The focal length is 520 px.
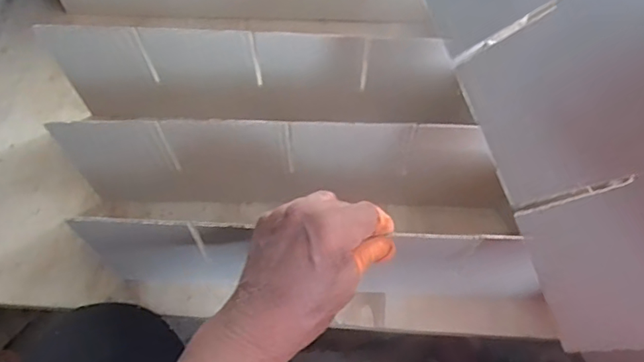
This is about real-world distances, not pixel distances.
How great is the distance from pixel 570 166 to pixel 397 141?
0.502 feet

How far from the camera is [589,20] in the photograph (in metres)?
0.27

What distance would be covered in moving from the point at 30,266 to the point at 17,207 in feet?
0.21

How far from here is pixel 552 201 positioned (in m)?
0.30

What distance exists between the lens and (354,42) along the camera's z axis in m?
0.45

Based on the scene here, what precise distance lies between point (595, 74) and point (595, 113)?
2.0cm

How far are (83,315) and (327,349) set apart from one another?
409 millimetres

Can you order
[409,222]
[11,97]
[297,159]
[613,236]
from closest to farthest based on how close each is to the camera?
[613,236] → [297,159] → [409,222] → [11,97]

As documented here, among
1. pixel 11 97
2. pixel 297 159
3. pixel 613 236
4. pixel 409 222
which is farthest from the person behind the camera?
pixel 11 97

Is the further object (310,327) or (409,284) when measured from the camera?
(409,284)

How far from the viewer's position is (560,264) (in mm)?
305

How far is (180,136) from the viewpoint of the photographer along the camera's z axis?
0.41 m

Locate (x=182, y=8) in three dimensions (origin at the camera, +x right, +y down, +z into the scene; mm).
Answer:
(-164, -202, 614)

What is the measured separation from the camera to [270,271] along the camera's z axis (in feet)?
1.00

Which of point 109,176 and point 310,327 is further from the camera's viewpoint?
point 109,176

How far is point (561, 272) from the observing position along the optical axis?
30.6 cm

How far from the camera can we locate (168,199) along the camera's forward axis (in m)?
0.50

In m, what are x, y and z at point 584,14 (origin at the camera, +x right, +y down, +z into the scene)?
(0.134, -0.084, 0.266)

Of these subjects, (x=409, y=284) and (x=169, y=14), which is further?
(x=169, y=14)

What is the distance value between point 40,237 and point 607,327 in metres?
0.47

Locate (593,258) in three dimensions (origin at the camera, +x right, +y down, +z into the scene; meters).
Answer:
(0.151, 0.043, 0.292)

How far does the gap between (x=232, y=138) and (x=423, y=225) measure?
0.20m

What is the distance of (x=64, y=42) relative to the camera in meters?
0.45
